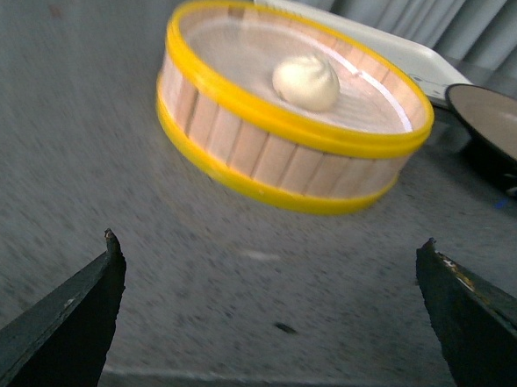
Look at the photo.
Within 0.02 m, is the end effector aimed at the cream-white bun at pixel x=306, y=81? No
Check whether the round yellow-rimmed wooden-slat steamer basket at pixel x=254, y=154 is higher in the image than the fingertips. Yes
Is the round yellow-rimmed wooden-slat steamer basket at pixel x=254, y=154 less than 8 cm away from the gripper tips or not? No
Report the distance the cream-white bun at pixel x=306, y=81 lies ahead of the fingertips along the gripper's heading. 0.201 m
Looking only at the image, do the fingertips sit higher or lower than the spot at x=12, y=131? Lower
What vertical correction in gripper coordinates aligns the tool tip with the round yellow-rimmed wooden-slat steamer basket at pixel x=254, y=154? Down by 0.021 m
